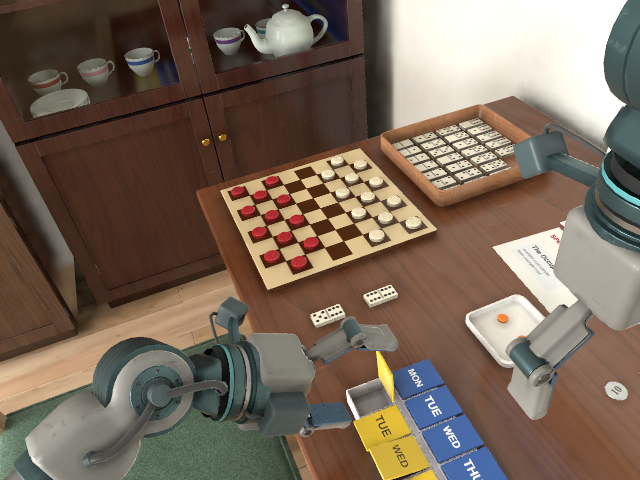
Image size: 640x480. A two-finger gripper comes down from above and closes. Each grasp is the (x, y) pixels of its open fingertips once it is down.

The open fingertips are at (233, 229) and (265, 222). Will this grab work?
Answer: No

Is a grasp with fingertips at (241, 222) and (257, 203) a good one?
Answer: Yes

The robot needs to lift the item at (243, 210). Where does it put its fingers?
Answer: [[238, 220], [258, 205]]

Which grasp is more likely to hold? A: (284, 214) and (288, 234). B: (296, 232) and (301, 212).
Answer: B

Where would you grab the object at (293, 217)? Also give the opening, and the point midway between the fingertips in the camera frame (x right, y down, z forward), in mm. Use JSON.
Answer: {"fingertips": [[293, 212], [299, 232]], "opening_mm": 54, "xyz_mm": [-38, -29, 882]}

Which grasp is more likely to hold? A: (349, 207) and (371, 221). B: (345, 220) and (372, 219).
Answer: A

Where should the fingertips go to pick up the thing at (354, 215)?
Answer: [[344, 215], [372, 214]]

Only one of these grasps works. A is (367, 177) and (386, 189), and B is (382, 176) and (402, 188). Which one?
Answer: A

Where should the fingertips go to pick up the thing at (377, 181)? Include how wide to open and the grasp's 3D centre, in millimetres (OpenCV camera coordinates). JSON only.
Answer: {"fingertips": [[365, 177], [388, 189]], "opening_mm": 56, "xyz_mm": [99, -99, 942]}

